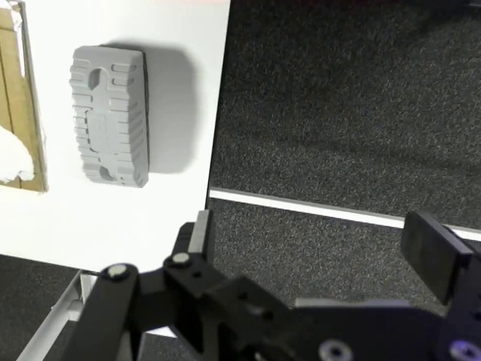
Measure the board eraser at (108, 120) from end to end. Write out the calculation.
Physical span ≈ 12.6 cm
Opposite edges: (106, 47), (111, 184)
Span in pixels = √((111 - 106)² + (184 - 47)²) = 137 px
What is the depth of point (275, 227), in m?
1.342
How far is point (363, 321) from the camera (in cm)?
9.5
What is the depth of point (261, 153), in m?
1.220
